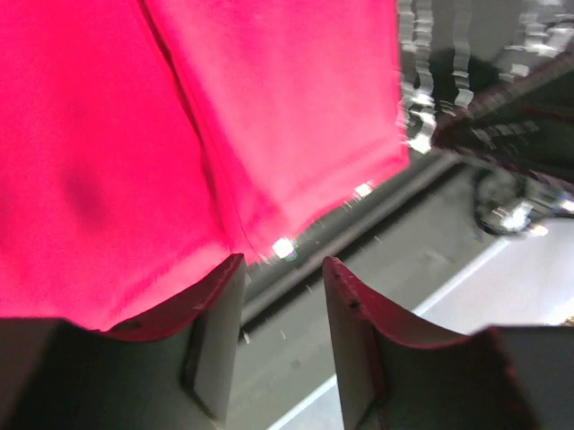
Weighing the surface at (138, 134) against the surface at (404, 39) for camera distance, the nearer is the surface at (138, 134).
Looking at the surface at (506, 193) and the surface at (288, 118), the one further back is the surface at (506, 193).
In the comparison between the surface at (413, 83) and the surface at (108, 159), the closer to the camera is the surface at (108, 159).
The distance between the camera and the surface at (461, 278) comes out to 329 mm.
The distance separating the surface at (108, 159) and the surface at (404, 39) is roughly 144 mm.
